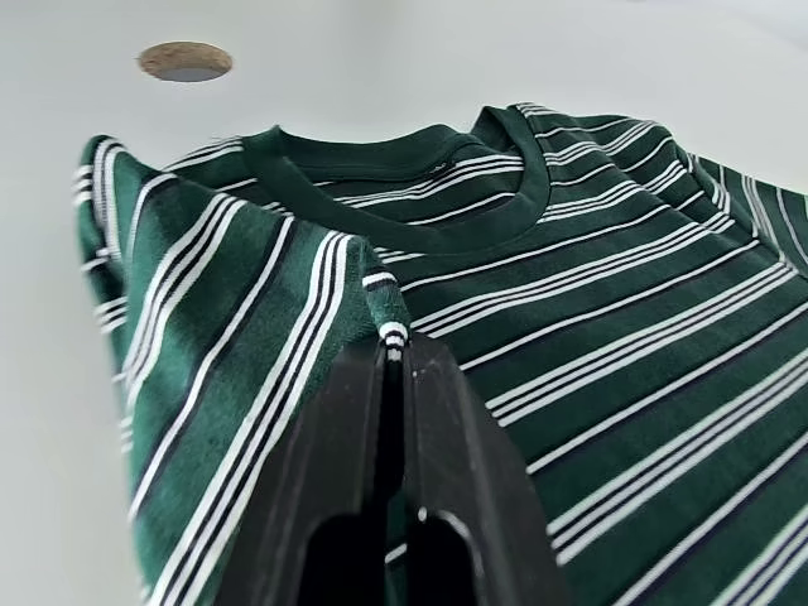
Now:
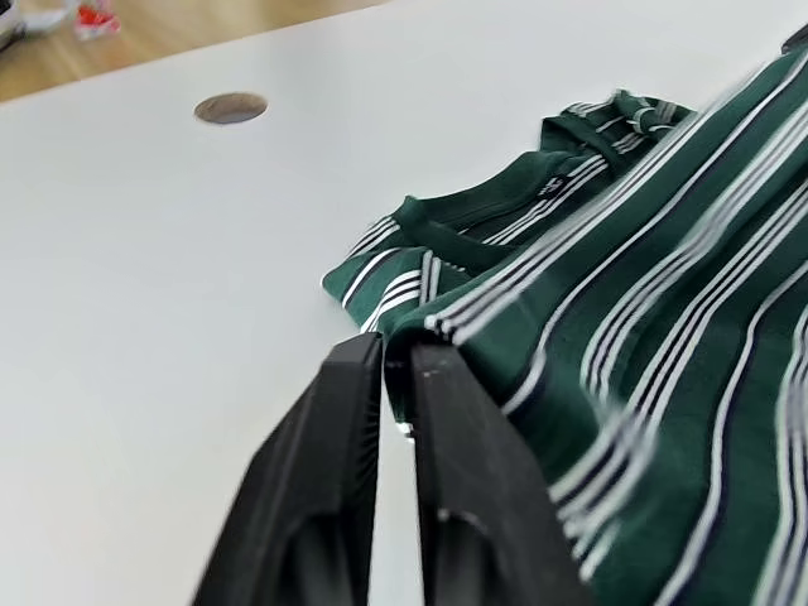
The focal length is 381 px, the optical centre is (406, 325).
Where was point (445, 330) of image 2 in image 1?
moved
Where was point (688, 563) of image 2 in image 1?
out of view
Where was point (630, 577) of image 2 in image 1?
moved
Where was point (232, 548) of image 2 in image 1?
on the gripper
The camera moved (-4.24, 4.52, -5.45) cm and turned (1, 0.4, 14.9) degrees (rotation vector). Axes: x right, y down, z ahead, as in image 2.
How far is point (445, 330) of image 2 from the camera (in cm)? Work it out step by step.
Match in image 1: it moved, so can't triangulate
Estimated depth: about 9.3 cm
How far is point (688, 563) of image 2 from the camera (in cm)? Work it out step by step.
Match in image 1: out of view, so can't triangulate
Estimated depth: about 11.1 cm
